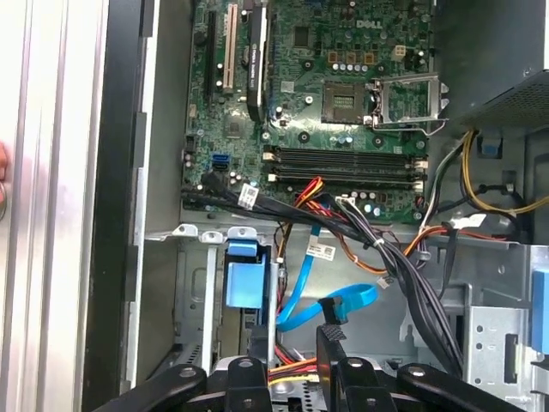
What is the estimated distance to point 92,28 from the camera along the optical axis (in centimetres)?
37.0

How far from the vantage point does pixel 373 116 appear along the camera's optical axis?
1.121 feet

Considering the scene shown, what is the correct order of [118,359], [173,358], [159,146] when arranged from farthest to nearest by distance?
[173,358]
[159,146]
[118,359]

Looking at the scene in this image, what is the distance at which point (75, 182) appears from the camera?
1.203ft

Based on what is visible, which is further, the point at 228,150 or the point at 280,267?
the point at 228,150

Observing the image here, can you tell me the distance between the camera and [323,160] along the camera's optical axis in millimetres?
338

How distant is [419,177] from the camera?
32.6 centimetres

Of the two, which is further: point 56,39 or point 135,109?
point 56,39

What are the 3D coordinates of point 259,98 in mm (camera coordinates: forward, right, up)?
(279, -11, 91)

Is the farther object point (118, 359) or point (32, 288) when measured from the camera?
point (32, 288)

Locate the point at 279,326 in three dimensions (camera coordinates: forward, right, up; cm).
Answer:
(26.2, 0.5, -9.0)

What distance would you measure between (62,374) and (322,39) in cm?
44.9

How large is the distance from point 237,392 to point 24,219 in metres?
0.379

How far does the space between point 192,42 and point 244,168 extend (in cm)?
14.4

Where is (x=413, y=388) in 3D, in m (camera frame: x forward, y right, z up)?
(0.103, 0.043, -0.055)

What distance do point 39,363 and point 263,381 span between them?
0.377 meters

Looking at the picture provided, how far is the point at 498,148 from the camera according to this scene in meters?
0.352

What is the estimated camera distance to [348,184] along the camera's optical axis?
333 millimetres

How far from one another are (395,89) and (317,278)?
21.0 cm

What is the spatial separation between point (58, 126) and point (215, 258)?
0.283 meters

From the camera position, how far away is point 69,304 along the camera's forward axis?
363 mm

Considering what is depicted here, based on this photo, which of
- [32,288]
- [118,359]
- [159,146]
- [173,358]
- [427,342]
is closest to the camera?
[118,359]

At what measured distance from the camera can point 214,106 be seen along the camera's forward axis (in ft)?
1.141
